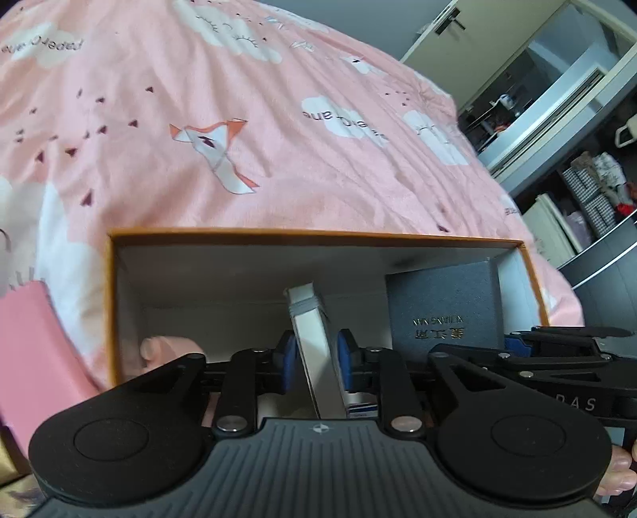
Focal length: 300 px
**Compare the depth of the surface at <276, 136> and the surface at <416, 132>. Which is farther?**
the surface at <416, 132>

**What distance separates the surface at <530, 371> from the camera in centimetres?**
11cm

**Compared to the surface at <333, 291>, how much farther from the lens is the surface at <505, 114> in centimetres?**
311cm

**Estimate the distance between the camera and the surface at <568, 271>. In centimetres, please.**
136cm

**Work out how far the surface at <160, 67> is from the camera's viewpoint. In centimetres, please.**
28cm

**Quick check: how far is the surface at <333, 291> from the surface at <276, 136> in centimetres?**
20cm

